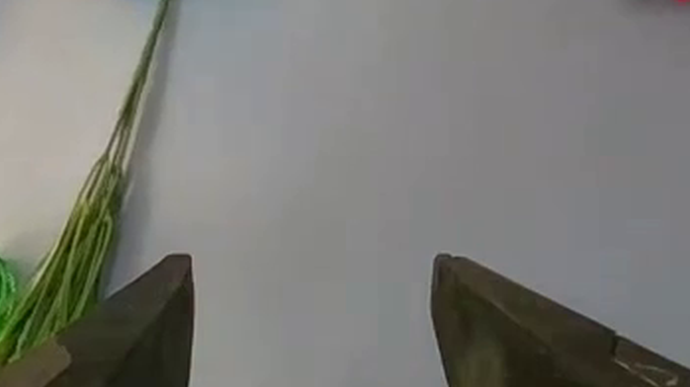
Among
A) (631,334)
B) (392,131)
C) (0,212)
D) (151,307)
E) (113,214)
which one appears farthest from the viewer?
(0,212)

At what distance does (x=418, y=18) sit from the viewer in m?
0.264

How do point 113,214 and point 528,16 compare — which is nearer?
point 528,16

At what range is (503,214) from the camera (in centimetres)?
22.9

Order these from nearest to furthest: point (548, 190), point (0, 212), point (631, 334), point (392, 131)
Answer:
point (631, 334) < point (548, 190) < point (392, 131) < point (0, 212)

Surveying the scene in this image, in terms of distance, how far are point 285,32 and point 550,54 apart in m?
0.117

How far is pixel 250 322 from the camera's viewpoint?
0.259 metres

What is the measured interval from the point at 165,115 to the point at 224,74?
38mm

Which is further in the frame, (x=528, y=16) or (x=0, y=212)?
(x=0, y=212)

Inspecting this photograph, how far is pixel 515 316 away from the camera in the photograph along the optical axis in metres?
0.084

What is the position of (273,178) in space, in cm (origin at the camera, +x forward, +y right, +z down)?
(27.4, -3.1, -0.6)

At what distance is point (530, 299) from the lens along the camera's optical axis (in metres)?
0.092

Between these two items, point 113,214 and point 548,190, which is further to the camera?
point 113,214

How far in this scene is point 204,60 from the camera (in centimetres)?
31.0

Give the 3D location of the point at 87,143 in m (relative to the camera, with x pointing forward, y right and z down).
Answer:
(0.331, -0.139, -0.027)

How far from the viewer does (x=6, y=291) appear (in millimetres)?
314

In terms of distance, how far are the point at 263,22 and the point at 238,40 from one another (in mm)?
16

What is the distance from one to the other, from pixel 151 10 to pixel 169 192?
0.110 metres

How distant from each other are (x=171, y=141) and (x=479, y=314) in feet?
0.793

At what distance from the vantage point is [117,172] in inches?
12.10

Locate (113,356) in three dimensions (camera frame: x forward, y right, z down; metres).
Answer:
(0.067, -0.025, 0.018)

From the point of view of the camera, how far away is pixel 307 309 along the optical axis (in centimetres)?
25.0
